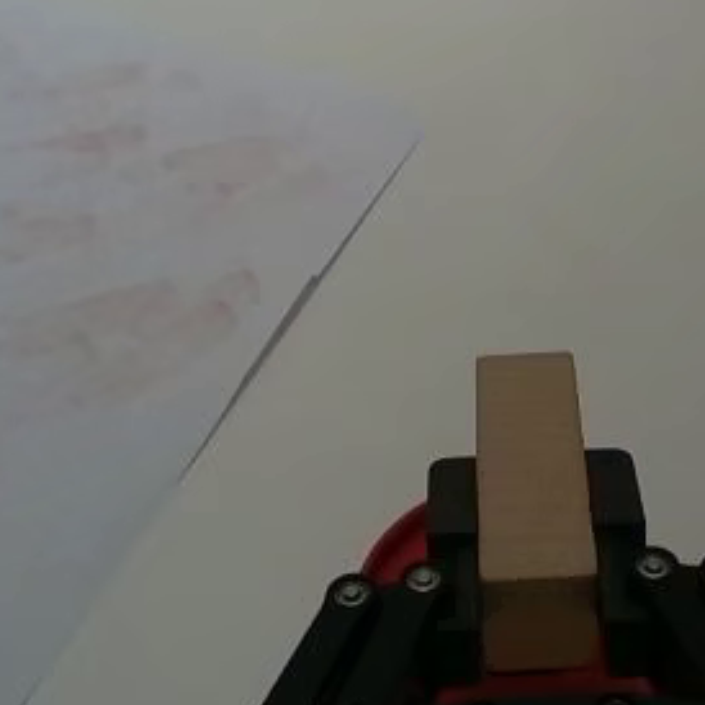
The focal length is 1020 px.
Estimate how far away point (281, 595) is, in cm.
19.4
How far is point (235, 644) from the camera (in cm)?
18.6
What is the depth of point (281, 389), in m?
0.230
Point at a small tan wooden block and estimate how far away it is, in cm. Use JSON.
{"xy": [539, 559], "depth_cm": 15.6}
